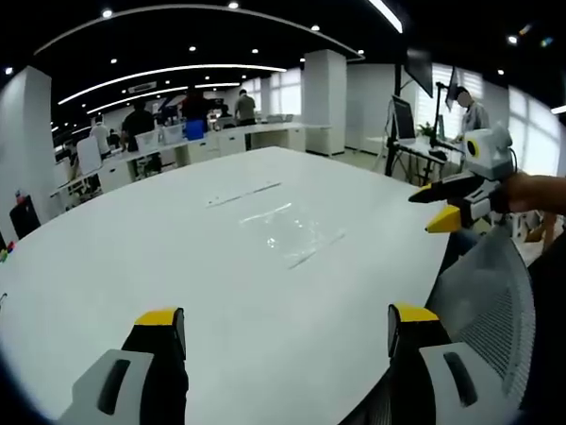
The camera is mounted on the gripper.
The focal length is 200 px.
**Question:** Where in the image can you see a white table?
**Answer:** (117,263)

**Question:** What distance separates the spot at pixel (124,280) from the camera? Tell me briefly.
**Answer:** 307 millimetres or so.

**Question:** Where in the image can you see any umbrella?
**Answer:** I don't see the umbrella anywhere in the frame.

